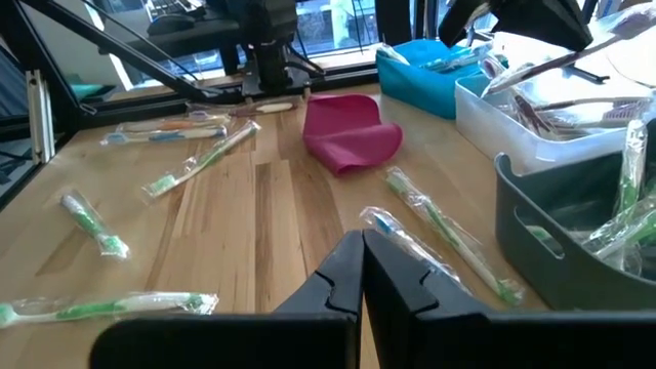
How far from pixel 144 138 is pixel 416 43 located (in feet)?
1.625

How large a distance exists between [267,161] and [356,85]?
0.279 meters

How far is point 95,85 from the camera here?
3106 mm

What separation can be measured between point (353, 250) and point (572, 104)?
40.8cm

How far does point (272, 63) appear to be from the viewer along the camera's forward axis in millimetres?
583

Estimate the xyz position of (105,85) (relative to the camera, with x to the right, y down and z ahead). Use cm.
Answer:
(-218.0, -93.1, 312.0)

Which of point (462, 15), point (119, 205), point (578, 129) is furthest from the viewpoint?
point (119, 205)

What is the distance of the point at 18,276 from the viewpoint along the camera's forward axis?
12.31 inches

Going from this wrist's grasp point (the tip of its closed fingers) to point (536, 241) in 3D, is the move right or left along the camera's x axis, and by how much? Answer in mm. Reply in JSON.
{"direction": "right", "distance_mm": 130}

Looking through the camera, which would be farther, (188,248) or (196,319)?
(188,248)

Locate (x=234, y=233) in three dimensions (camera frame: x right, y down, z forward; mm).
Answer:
(-102, 50, 338)

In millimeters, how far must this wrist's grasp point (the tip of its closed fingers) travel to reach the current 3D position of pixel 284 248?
218

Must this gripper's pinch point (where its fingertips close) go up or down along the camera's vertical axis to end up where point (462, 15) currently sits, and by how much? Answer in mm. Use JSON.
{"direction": "up", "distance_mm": 158}

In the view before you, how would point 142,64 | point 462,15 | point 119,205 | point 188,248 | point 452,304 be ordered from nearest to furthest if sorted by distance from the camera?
point 452,304, point 462,15, point 188,248, point 119,205, point 142,64

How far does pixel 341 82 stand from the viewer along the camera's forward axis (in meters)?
0.626

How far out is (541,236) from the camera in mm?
231

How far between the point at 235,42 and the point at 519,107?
80.6 cm

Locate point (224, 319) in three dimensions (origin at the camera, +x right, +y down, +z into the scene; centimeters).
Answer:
(-1.1, 1.4, 3.4)

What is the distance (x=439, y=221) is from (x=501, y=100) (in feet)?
0.763

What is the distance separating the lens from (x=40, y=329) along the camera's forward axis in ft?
0.869

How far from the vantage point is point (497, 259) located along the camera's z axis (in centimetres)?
28.2

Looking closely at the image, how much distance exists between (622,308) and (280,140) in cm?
40.8

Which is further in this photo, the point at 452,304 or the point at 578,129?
the point at 578,129

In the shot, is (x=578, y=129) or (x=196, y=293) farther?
(x=578, y=129)

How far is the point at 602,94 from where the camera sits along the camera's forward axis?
1.165ft

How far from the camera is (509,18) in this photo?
0.310 m

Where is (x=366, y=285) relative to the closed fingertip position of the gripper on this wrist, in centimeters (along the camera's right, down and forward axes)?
(-0.2, 0.9, -1.9)
